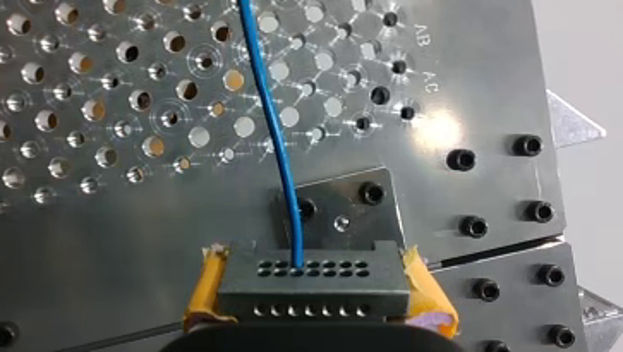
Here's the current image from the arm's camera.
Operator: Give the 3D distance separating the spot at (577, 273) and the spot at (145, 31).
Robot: Approx. 247 mm.
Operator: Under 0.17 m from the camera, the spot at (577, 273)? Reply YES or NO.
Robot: NO.
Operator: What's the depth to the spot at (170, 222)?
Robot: Approx. 223 mm.
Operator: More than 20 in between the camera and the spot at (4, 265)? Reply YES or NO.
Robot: NO.
